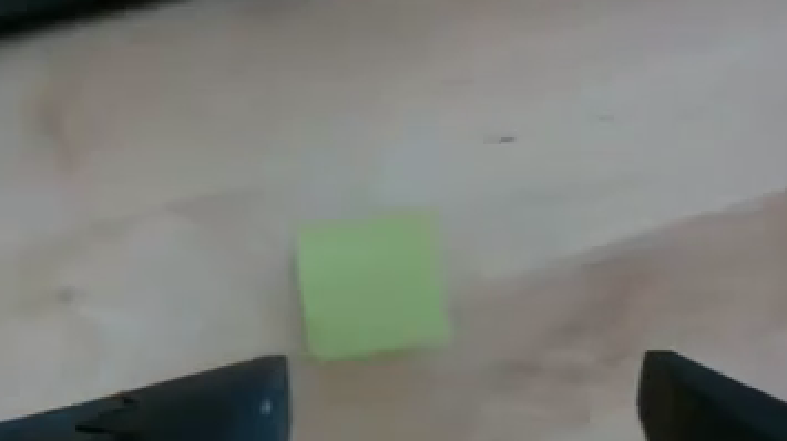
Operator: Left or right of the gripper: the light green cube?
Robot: Left!
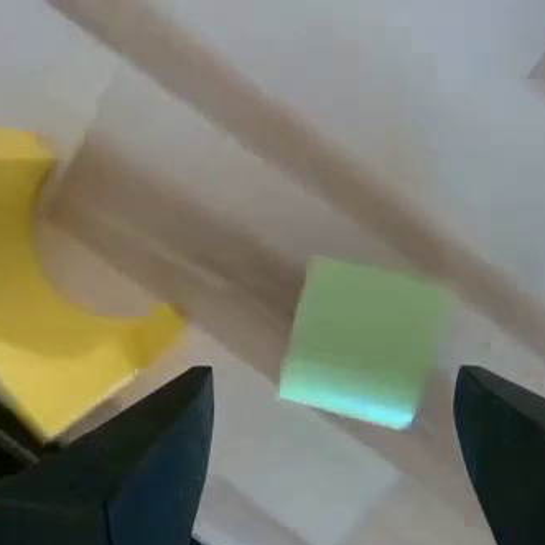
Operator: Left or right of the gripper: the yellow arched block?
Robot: Left!
